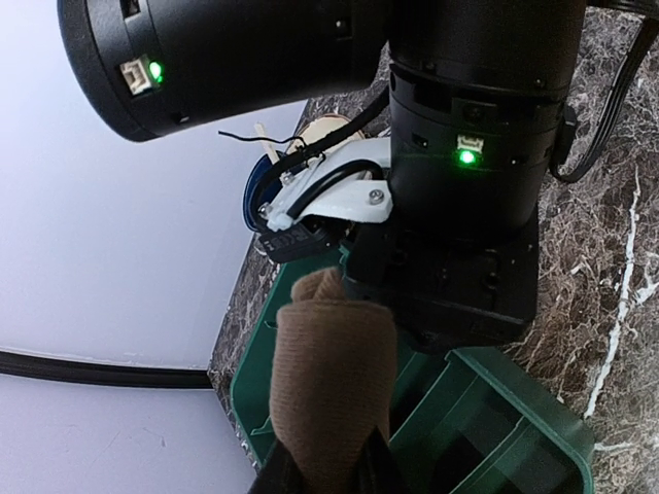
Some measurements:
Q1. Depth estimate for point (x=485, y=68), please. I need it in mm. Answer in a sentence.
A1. Along the camera's viewing axis, point (x=485, y=68) is 67 millimeters out.

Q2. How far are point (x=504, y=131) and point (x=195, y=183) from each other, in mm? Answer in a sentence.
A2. distance from point (x=504, y=131) to point (x=195, y=183) is roughly 507 millimeters

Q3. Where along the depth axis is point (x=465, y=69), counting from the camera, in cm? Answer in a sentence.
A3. The distance from the camera to point (x=465, y=69) is 6.8 centimeters.

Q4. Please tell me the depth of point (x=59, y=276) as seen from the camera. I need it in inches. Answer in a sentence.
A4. From the lens, point (x=59, y=276) is about 17.9 inches away.

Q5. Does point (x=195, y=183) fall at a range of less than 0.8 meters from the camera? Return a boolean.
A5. true

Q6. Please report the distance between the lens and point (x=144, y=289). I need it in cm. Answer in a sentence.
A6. Point (x=144, y=289) appears at a camera distance of 54.4 centimeters.

